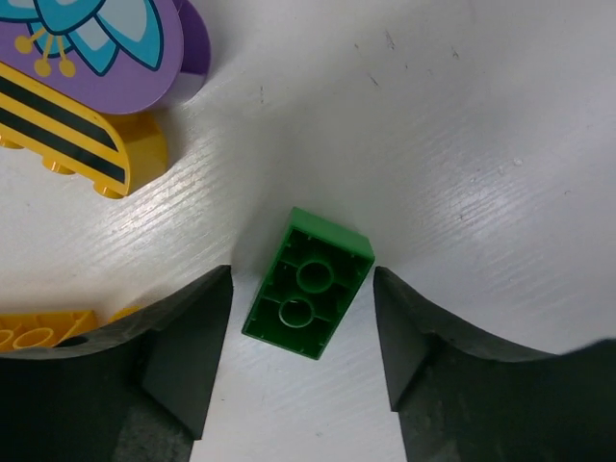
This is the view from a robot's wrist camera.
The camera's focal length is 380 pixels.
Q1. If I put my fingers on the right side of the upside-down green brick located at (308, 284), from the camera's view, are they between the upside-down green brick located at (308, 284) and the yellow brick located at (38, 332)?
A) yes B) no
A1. B

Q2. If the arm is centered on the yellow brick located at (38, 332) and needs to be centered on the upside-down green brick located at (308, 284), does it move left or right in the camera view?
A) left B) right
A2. B

